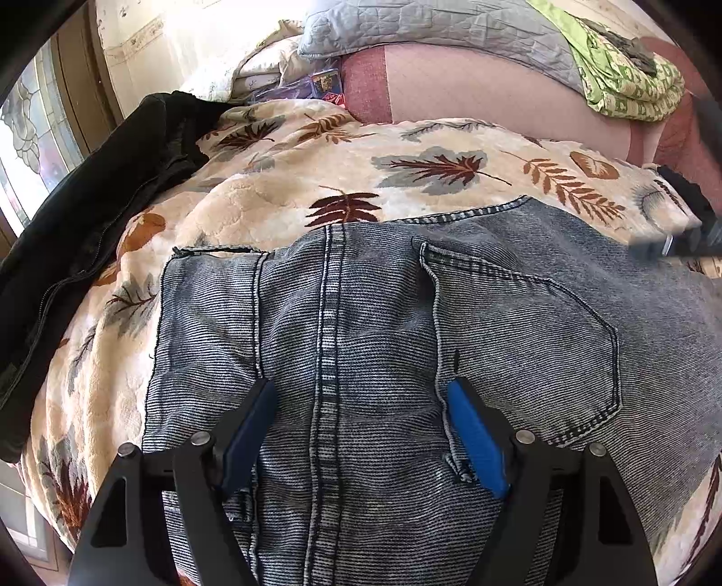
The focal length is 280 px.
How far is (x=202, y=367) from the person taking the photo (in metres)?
0.109

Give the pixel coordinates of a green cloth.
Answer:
[627,77]

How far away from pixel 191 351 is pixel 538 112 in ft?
2.216

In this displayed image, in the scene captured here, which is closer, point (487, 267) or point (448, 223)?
point (487, 267)

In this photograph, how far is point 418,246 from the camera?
136mm

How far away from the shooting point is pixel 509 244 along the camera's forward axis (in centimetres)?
16.7

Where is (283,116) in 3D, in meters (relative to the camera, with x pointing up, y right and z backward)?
(0.355, -0.140, -0.402)

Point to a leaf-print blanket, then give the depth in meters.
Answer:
[280,189], 0.241 meters

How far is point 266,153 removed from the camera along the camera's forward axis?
0.310 metres

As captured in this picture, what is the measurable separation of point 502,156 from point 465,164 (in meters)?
0.076

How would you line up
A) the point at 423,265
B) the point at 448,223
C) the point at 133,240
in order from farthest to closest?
1. the point at 133,240
2. the point at 448,223
3. the point at 423,265

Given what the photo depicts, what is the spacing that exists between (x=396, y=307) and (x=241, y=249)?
11.7cm

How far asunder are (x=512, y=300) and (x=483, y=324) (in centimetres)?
2.9

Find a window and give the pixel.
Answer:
[27,144]

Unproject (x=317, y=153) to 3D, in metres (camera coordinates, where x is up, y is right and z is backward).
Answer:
(0.205, -0.055, -0.320)

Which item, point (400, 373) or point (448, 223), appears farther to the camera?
point (448, 223)

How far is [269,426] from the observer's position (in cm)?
9.2

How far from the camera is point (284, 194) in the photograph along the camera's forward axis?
9.52 inches

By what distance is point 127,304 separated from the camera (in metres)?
0.175

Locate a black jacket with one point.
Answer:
(86,212)

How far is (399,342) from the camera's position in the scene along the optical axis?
111 millimetres
